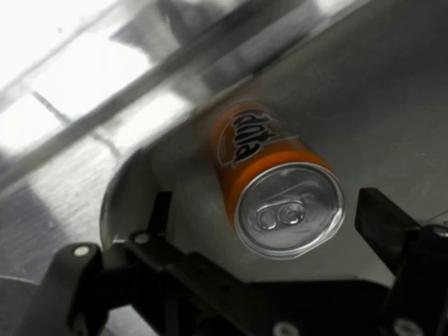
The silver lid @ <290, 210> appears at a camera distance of 6.4in.
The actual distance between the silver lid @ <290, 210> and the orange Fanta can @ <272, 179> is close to 0.7in.
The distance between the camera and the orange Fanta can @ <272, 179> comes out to 6.1in.
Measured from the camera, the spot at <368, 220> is 6.1in away.
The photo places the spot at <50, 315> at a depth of 3.2in.
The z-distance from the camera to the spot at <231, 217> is 6.4in.
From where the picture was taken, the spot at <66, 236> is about 5.2in away.
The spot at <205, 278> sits 3.5in from the camera.
